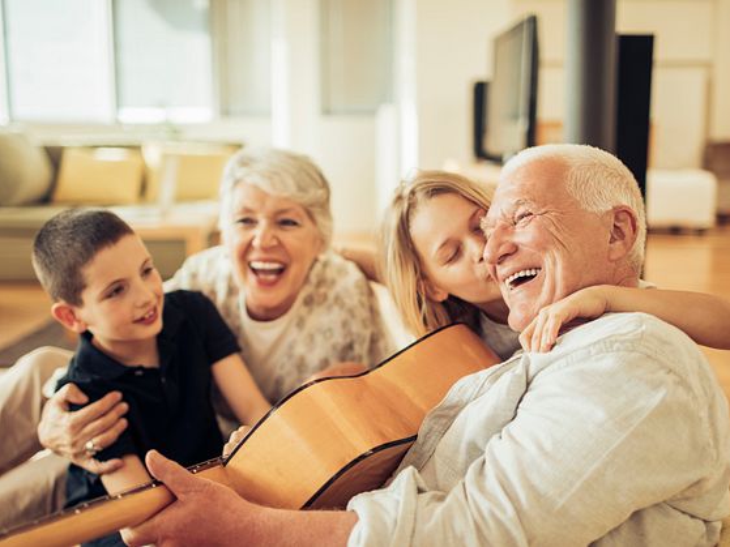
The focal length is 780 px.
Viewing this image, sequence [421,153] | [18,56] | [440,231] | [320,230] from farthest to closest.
[18,56]
[421,153]
[320,230]
[440,231]

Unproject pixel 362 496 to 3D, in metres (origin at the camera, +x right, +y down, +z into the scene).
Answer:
(0.00, 0.27, 0.93)

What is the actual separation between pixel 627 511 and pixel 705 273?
17.0 ft

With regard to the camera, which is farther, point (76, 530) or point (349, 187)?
point (349, 187)

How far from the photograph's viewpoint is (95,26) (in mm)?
8475

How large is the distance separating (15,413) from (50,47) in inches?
306

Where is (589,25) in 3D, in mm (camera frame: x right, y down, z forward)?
(492, -544, 1703)

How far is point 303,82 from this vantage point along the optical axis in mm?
8410

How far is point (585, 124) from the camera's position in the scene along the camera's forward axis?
175 centimetres

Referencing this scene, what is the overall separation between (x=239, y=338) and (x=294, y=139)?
6487mm

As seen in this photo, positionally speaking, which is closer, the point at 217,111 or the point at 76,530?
the point at 76,530

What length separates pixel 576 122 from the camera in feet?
5.77

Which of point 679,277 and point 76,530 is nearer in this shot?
point 76,530

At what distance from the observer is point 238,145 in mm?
7165

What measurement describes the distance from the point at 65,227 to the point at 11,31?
315 inches

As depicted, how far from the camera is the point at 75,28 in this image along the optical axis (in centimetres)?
847

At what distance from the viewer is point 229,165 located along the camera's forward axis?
1856 millimetres

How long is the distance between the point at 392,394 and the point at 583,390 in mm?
406

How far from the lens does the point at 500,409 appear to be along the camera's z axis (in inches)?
37.9

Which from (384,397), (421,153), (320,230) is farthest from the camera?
(421,153)

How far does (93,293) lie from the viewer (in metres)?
1.49

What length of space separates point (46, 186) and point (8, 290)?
1283 millimetres

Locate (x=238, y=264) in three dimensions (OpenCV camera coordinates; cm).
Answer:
(-30, -2, 183)
